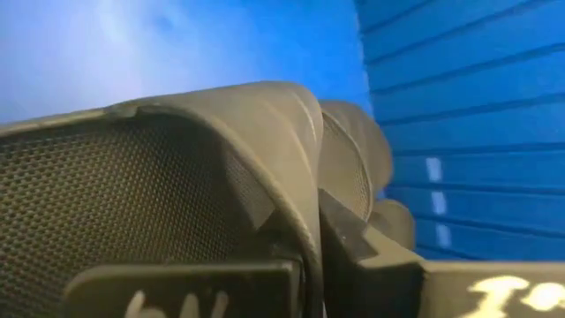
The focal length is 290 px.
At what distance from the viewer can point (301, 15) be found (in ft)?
0.793

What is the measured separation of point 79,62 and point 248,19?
0.116m

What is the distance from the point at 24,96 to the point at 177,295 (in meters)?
0.162

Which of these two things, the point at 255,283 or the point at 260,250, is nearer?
the point at 255,283

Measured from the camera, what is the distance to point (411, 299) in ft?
0.130

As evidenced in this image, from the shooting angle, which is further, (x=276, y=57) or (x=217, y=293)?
(x=276, y=57)

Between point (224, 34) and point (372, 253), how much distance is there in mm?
188

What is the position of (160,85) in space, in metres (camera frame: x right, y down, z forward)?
(-0.074, -0.045, 0.175)

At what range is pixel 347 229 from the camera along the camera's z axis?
0.240 feet

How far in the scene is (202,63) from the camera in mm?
192

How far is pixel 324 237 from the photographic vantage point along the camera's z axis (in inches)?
3.19

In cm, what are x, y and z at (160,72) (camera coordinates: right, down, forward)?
(-7.5, -5.2, 17.6)

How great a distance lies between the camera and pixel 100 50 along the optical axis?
0.516ft

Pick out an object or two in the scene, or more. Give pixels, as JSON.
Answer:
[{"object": "slide", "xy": [177, 168]}]

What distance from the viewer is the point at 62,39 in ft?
0.482

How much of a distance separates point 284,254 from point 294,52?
20.7 centimetres

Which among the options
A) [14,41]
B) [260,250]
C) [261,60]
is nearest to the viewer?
[260,250]

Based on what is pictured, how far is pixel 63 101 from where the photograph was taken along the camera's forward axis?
0.486ft
